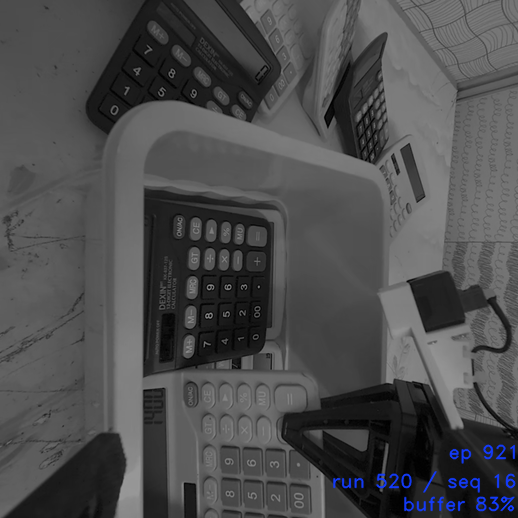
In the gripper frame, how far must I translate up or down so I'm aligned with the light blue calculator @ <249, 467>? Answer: down 14.6 centimetres
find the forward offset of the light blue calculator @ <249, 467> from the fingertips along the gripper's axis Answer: 9.1 centimetres
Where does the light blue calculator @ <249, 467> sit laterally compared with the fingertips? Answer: left 2.3 centimetres
